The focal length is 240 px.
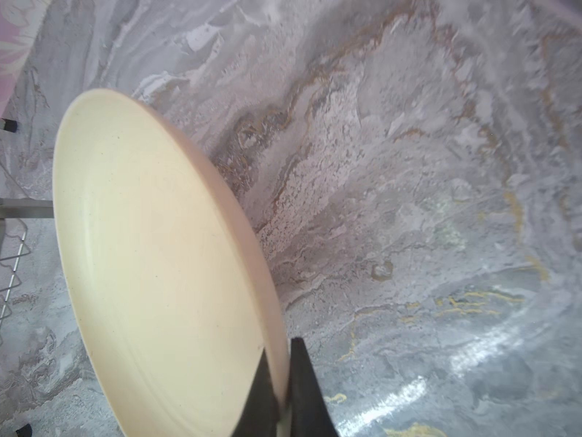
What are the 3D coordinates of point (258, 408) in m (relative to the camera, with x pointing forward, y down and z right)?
(0.063, 0.045, -0.009)

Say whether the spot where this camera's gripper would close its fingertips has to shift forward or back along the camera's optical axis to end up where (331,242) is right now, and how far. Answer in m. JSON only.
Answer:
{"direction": "forward", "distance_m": 0.077}

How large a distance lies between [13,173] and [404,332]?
0.517 m

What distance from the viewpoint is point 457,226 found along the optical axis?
14.6 centimetres

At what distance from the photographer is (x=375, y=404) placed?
0.163 meters

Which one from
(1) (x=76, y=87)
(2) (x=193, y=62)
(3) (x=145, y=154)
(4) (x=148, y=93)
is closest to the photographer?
(3) (x=145, y=154)

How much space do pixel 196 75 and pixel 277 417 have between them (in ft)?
0.786

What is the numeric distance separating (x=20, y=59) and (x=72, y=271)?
373mm

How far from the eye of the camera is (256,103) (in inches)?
7.57

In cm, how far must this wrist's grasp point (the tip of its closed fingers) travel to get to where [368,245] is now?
9.3

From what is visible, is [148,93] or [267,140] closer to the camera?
[267,140]

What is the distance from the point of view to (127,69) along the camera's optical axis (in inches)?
9.73

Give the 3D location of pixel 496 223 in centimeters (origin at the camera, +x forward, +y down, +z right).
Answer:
(13.9, 0.3, 11.3)

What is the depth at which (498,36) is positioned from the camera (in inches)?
5.44

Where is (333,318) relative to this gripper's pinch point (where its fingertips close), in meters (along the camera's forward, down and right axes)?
(0.077, 0.016, 0.034)

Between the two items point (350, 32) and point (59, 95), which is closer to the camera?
point (350, 32)

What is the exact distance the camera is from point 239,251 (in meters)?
0.065

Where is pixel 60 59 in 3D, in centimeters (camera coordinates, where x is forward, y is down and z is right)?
(29.1, -18.6, -28.9)

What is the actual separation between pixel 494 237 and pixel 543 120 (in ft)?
0.202

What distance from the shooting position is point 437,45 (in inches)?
5.84

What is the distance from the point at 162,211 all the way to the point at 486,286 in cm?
18.3

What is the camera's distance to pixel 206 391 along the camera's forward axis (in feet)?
0.471

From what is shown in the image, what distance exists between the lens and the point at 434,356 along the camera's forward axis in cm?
15.1

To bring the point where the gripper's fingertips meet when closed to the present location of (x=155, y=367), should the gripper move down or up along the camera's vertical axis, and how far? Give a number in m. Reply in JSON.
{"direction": "down", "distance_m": 0.047}

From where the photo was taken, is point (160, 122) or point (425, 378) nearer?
point (160, 122)

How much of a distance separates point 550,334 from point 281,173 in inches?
6.85

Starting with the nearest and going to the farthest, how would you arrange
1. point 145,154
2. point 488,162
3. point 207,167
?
point 207,167 < point 145,154 < point 488,162
